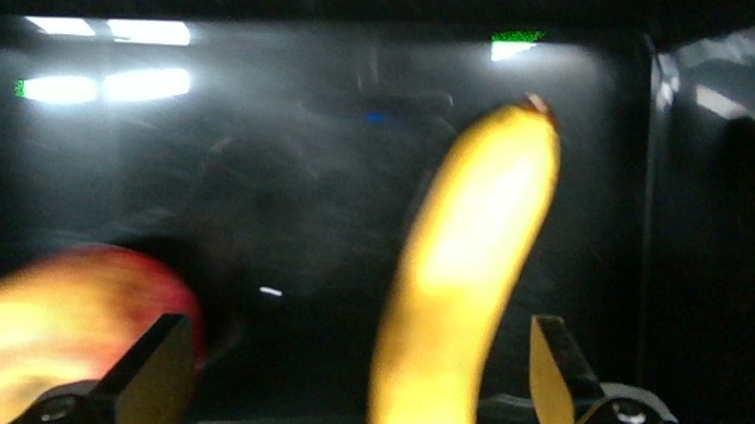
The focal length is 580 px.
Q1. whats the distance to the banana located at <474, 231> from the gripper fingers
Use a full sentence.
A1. The banana located at <474, 231> lies roughly 50 mm from the fingertips.

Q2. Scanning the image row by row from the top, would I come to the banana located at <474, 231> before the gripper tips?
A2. Yes.

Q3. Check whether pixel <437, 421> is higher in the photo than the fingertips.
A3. No.

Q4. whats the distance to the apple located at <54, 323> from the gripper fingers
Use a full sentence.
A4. The apple located at <54, 323> lies roughly 90 mm from the fingertips.

